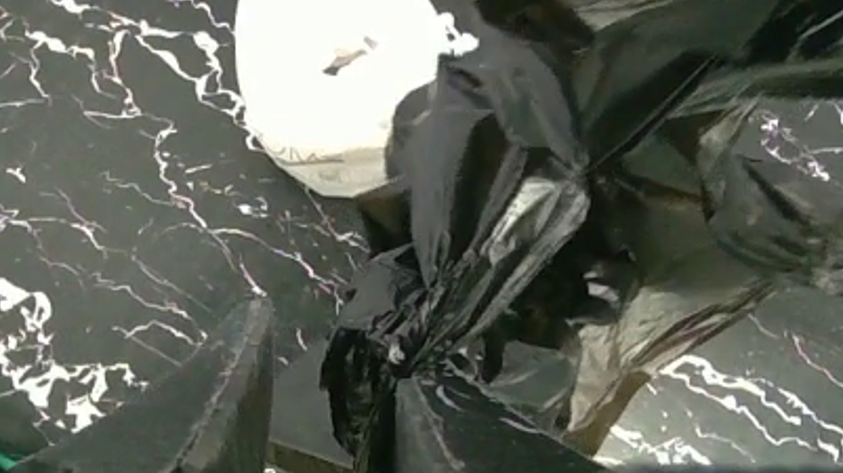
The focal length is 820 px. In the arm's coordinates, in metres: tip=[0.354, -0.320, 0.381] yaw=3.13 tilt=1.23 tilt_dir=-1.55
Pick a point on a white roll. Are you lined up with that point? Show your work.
White roll: at (339, 32)
Spot straight below the gripper: (370, 468)
Offset right in the picture ≈ -0.014 m
Offset up in the picture ≈ 0.236 m
Picture right, in the arm's axes = (cos(yaw), sin(yaw)) = (cos(3.13), sin(3.13)) = (-1.000, 0.012)
Picture up, in the arm's axes = (-sin(yaw), cos(yaw)) = (-0.012, -1.000)
Move = offset right * picture right + offset up * picture up = -0.014 * (-1.000, 0.012) + 0.236 * (-0.012, -1.000) = (0.011, -0.236) m
Goal = tip + move = (0.354, -0.320) + (0.011, -0.236) = (0.365, -0.556) m
Distance to move = sqrt(0.011^2 + (-0.236)^2) = 0.236 m
Lined up (within 0.02 m)? 0.236 >= 0.02, so no
